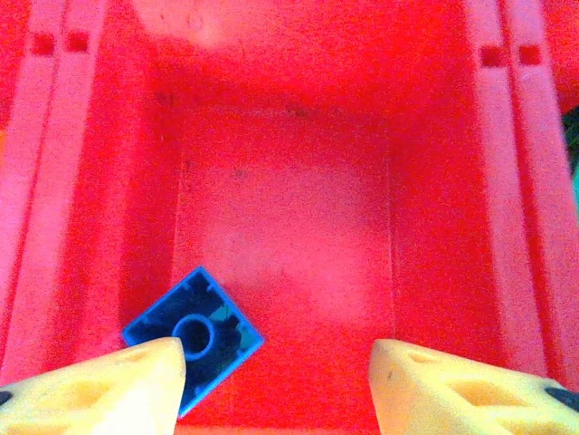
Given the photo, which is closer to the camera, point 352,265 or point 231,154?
point 352,265

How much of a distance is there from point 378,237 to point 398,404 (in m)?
0.104

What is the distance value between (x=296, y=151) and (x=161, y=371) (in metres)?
0.137

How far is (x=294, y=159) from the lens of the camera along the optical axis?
0.191 metres

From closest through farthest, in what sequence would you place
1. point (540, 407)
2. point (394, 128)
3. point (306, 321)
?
point (540, 407) < point (306, 321) < point (394, 128)

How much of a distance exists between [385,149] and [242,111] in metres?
0.081

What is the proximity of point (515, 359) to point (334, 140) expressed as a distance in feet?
0.429

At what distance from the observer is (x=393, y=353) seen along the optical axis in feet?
0.278

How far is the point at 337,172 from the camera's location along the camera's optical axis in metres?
0.189

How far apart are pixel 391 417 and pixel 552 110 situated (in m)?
0.107

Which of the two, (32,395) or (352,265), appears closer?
(32,395)

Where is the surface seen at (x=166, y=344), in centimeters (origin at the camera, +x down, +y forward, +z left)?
(2.9, 8.4, 2.9)

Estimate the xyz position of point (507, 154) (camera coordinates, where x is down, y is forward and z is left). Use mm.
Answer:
(-21, 111, -69)

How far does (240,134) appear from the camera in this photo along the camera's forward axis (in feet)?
0.635

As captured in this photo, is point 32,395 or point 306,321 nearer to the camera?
point 32,395

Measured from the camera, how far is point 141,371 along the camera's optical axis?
0.234 ft

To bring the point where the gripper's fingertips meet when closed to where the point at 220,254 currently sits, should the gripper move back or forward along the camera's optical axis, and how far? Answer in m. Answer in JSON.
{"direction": "forward", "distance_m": 0.078}

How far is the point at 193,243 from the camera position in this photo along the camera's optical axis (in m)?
0.171

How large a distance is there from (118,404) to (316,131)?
160mm

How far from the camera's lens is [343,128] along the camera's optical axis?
19.2 cm

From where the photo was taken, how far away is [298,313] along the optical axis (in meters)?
0.167

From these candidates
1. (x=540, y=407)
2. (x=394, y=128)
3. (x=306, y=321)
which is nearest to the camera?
(x=540, y=407)

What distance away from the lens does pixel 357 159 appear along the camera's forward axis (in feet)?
0.624

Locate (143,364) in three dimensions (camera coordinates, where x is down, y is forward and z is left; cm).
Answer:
(3.0, 7.4, 3.1)

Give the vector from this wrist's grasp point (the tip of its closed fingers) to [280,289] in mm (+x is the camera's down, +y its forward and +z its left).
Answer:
(-3, 76, 5)

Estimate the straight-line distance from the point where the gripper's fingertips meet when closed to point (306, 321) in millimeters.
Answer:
75

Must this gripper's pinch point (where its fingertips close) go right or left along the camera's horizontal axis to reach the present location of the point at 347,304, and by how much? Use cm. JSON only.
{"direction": "right", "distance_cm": 2.7}
